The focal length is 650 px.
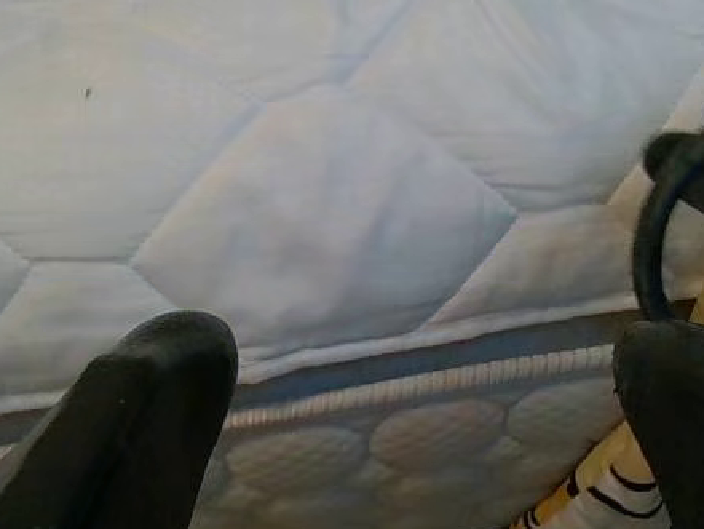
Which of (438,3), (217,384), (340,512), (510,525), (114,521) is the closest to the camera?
(114,521)

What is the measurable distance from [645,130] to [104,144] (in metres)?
0.22

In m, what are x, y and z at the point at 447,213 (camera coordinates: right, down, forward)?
(0.039, -0.020, 0.262)

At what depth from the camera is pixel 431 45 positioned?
0.29 meters

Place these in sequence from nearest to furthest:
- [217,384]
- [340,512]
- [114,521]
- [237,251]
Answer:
[114,521]
[217,384]
[237,251]
[340,512]

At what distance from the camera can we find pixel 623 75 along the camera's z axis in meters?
0.28

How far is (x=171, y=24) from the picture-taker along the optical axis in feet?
0.99

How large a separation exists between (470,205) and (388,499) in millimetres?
190

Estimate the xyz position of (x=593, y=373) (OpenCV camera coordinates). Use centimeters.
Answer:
(11.2, 5.1, 29.6)

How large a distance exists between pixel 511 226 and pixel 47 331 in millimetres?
186

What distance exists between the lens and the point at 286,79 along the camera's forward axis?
0.28 metres

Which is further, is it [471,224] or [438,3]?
[438,3]

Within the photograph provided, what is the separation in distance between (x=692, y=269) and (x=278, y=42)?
0.666 ft

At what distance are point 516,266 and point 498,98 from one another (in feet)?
0.23

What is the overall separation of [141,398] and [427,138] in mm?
214

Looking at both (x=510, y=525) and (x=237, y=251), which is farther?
(x=510, y=525)

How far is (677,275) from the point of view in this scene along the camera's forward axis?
10.62 inches

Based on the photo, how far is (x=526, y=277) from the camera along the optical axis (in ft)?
0.88

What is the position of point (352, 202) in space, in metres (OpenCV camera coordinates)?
(0.000, -0.024, 0.260)

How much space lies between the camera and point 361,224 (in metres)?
0.26

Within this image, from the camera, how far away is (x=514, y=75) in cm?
27.7

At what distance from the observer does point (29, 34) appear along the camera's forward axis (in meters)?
0.30

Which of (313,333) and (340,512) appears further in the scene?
(340,512)
